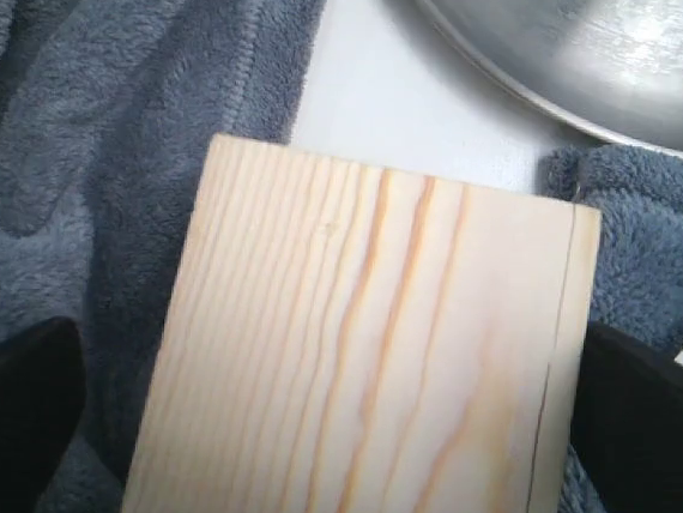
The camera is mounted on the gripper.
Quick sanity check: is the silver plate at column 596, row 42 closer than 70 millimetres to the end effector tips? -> No.
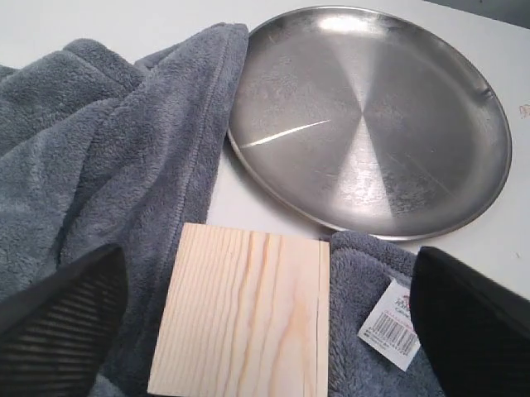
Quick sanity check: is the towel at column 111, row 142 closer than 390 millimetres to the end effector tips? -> Yes.
